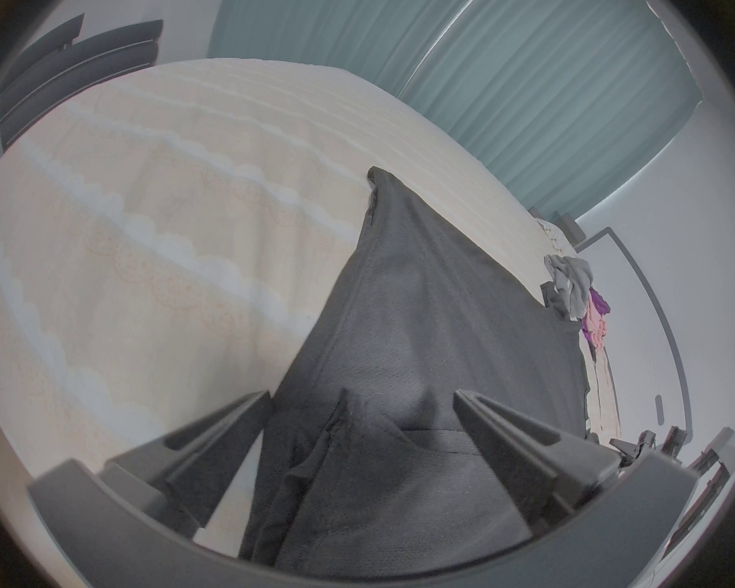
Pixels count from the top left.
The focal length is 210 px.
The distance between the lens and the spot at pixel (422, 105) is 1073 millimeters.
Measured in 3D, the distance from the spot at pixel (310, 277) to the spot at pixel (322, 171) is 115 millimeters.
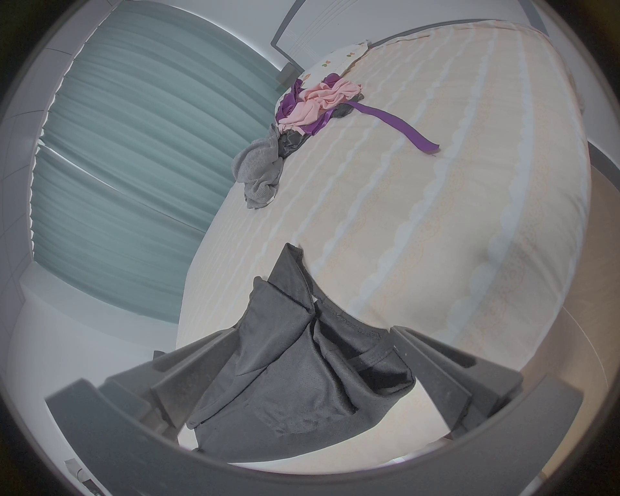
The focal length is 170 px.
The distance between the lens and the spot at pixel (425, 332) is 101 millimeters.
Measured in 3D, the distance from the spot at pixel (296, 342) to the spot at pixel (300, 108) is 534 millimeters.
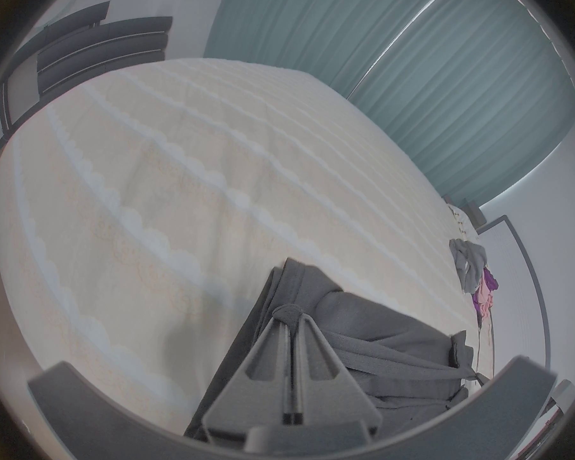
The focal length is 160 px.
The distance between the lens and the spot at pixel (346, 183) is 261 millimeters.
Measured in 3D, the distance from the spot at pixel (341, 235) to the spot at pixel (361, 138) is 434 millimeters.
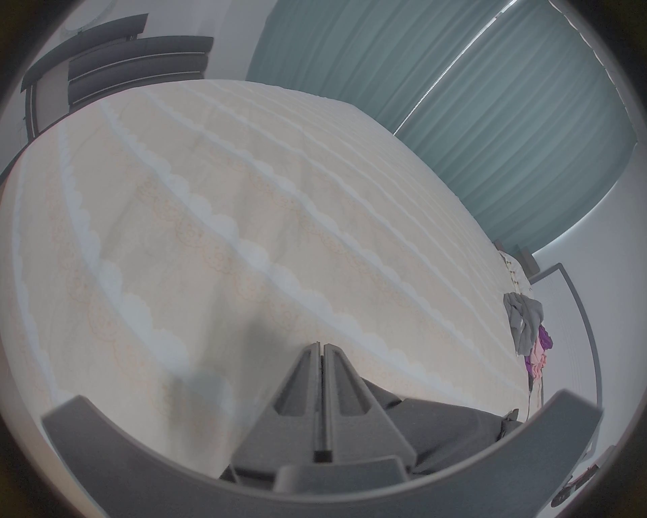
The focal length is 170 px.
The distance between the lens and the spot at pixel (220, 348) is 79 millimeters.
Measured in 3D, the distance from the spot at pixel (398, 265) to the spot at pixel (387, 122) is 1506 millimeters.
